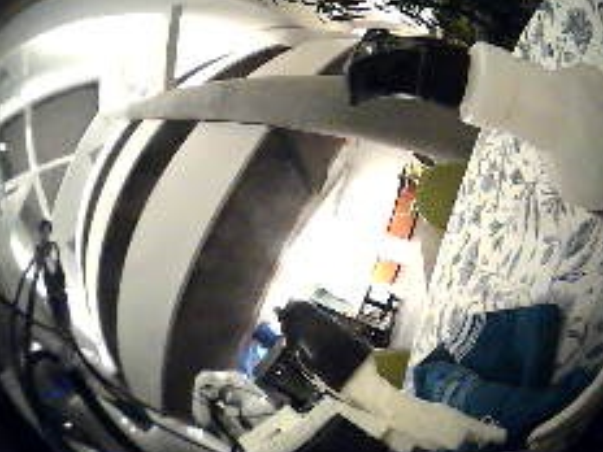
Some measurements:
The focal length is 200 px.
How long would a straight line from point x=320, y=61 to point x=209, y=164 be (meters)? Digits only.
2.37
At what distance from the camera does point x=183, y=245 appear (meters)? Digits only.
1.93
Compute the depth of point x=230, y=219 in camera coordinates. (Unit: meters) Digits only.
2.08
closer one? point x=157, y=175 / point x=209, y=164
point x=209, y=164
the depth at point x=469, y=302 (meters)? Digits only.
0.32
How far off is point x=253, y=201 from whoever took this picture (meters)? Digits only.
2.27
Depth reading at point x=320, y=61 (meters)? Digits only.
2.45
